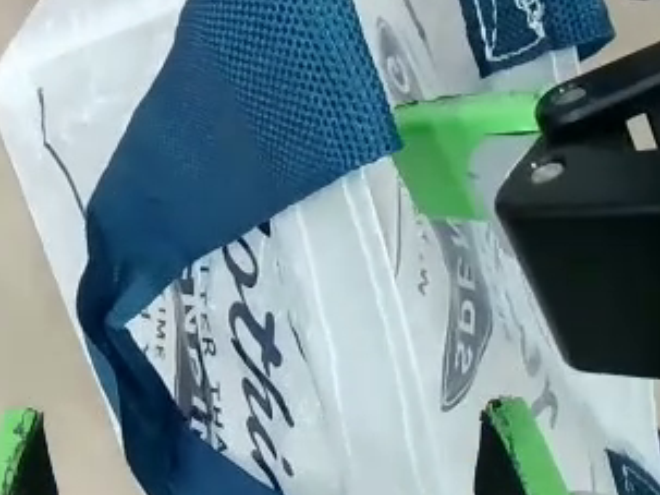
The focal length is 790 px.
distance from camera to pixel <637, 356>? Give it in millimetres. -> Depth: 96 millimetres.
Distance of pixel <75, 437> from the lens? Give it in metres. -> I'd say 0.373 metres.
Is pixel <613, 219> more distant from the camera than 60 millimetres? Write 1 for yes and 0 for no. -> 1
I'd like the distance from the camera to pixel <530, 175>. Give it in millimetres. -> Depth: 97 millimetres.
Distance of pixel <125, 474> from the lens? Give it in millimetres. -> Roughly 381 millimetres from the viewpoint.
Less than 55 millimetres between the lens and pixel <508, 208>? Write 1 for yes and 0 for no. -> 0
